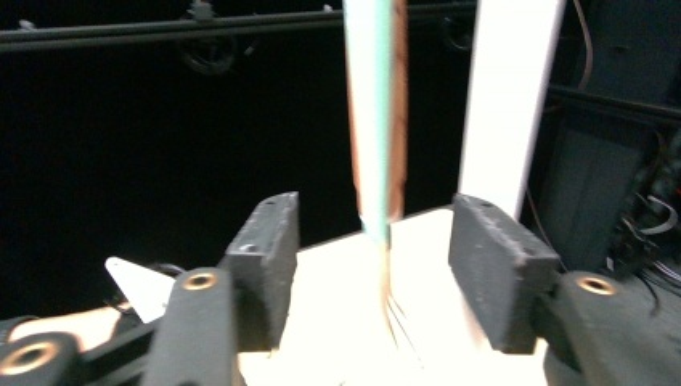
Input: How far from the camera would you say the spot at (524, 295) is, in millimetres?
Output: That's 74 millimetres.
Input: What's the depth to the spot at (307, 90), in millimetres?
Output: I'd say 1076 millimetres.
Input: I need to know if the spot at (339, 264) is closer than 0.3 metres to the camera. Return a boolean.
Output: False
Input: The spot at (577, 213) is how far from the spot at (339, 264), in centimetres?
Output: The distance is about 106.2 centimetres.
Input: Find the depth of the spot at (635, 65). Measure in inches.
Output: 38.0 inches, roughly.
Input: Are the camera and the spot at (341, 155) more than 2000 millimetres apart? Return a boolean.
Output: False
